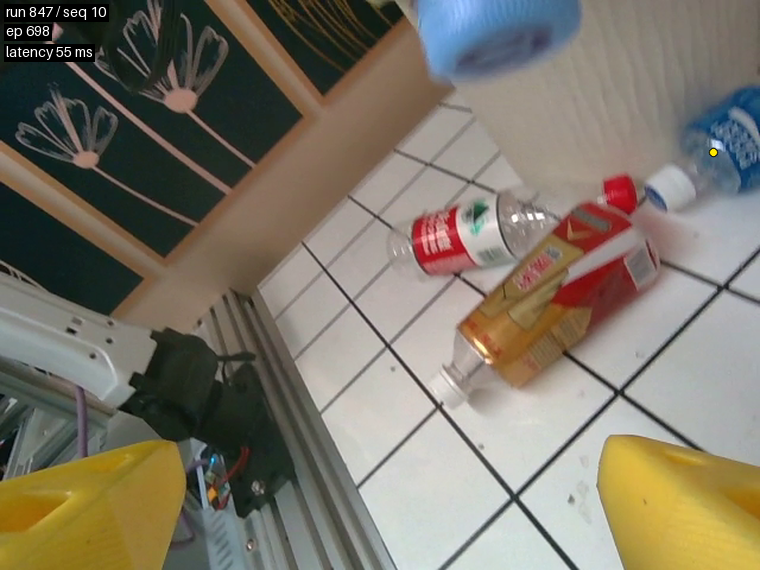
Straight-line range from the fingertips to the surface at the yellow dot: 347 mm.
